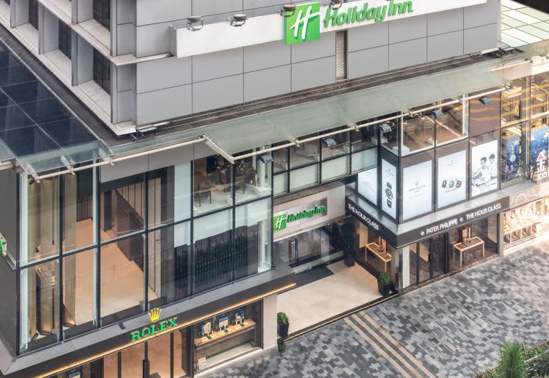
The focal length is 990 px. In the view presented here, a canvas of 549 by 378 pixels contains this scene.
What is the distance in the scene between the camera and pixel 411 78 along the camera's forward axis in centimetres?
4641

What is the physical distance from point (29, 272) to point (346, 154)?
17.0 m

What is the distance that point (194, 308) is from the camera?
44.0 metres

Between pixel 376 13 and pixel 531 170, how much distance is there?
1578cm

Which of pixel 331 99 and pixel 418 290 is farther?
pixel 418 290

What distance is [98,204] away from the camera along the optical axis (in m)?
40.1

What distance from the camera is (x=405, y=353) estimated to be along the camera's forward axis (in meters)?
47.9

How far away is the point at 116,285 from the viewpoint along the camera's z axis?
4259 centimetres

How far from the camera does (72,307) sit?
41.6 meters

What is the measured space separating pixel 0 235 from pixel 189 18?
11679mm

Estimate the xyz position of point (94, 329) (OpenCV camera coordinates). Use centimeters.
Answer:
(-771, 599, 4230)

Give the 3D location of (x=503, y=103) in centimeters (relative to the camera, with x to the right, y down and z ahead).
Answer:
(1200, -447, 5172)

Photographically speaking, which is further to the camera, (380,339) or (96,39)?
(380,339)

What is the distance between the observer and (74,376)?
43.0m

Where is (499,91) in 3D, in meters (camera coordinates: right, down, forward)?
(11.24, -4.86, 49.29)

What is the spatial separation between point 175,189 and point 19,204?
685 centimetres

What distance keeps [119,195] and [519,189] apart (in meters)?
23.7

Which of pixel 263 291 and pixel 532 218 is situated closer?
pixel 263 291

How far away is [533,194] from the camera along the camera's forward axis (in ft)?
178

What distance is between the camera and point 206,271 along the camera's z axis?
4466 cm

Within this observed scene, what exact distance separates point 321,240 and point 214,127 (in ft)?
49.1
